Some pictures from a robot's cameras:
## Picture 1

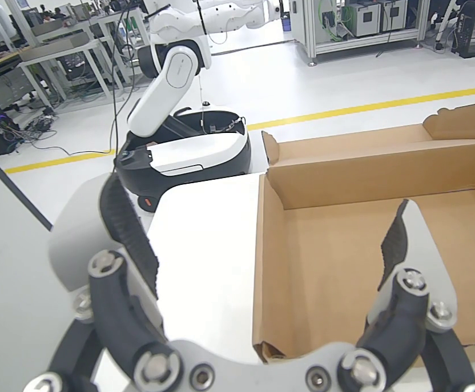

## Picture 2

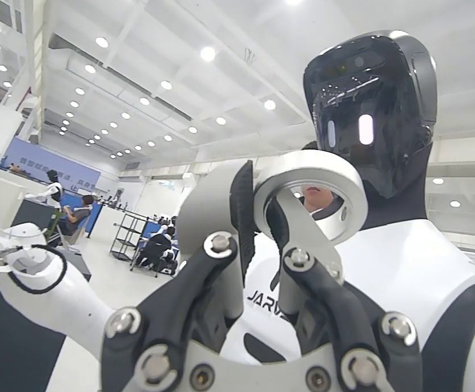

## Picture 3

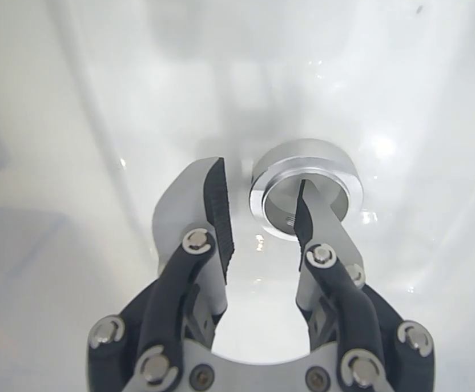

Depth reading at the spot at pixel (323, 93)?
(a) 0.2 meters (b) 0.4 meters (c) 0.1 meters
c

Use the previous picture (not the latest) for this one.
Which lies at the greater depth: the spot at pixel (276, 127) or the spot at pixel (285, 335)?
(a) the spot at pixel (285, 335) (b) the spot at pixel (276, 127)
b

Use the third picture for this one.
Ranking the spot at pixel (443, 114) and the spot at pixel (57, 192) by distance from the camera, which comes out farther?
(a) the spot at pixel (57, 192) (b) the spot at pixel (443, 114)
a

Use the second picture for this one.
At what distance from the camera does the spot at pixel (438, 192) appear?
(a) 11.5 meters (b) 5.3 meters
b

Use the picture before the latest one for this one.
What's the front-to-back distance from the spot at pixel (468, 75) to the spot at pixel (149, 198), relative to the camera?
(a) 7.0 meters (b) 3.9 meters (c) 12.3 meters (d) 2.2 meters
b

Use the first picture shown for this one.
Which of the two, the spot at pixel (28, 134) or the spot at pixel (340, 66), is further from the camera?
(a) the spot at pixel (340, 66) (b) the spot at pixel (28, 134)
b

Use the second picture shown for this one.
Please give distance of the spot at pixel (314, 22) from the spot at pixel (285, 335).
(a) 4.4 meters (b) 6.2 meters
a

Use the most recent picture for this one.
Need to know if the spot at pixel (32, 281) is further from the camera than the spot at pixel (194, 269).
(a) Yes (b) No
a

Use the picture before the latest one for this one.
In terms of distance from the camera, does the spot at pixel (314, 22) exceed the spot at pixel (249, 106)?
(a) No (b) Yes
a

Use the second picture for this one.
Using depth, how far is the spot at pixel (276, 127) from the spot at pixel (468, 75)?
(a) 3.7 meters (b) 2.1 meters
a

